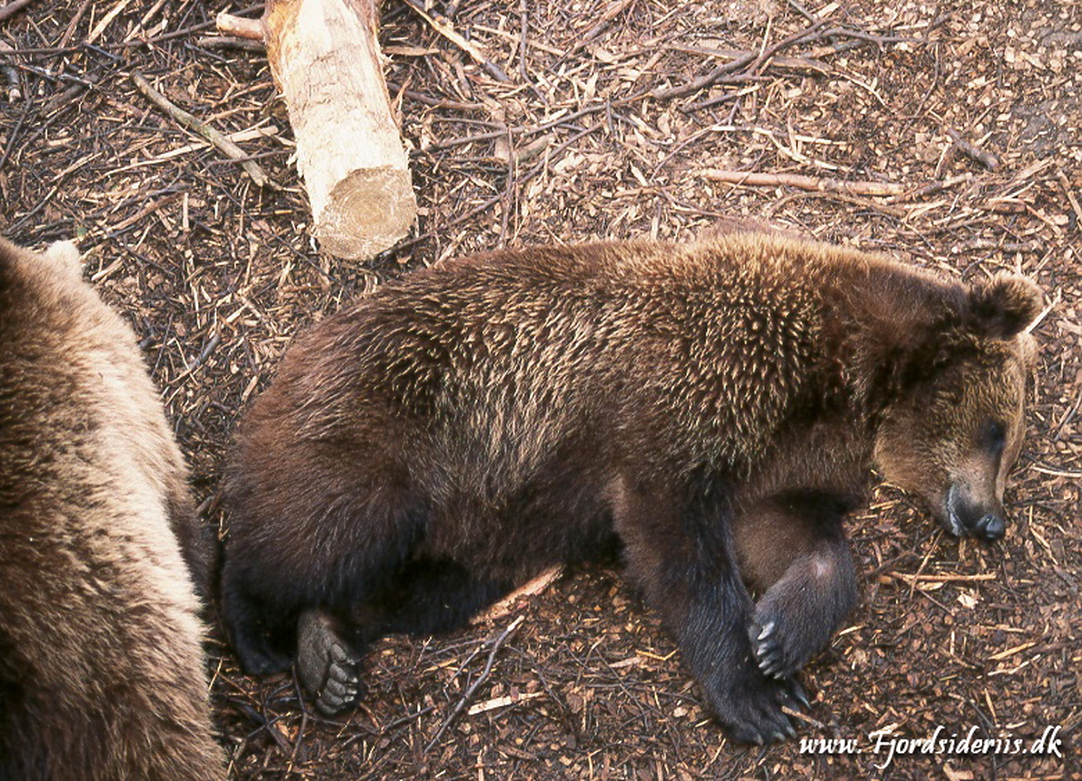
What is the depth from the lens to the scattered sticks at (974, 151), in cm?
685.5
